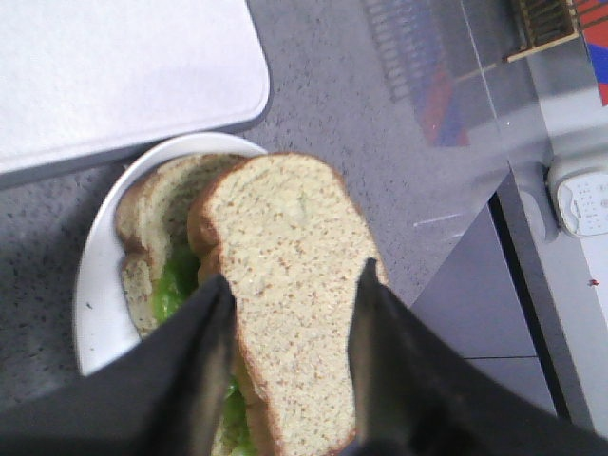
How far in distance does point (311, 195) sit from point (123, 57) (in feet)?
0.382

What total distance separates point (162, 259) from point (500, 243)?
2.827 ft

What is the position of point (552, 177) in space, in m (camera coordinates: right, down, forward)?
(0.595, -0.072, 1.129)

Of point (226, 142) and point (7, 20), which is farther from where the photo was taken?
point (226, 142)

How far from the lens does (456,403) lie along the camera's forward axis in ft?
0.225

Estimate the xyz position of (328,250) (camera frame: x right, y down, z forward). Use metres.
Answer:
(0.012, 0.023, 0.245)

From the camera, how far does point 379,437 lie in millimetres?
96

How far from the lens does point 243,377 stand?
0.196m

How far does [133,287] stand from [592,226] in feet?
3.806

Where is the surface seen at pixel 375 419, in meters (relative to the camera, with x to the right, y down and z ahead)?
(0.015, 0.045, 0.098)

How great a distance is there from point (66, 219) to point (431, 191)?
16.98 inches

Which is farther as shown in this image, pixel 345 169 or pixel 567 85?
pixel 567 85

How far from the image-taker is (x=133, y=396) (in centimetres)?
6.8

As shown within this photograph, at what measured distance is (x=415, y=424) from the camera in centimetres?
8.0

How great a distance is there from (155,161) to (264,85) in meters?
0.127

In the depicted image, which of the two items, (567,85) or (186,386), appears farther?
(567,85)

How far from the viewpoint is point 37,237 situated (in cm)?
19.1

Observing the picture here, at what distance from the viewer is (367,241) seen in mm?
270

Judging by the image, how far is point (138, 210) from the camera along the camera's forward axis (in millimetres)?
206

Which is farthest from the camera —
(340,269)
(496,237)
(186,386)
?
(496,237)

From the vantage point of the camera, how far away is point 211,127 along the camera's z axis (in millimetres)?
271

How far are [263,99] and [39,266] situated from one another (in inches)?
7.06

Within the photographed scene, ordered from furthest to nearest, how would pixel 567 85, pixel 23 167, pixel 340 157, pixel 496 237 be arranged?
pixel 567 85
pixel 496 237
pixel 340 157
pixel 23 167
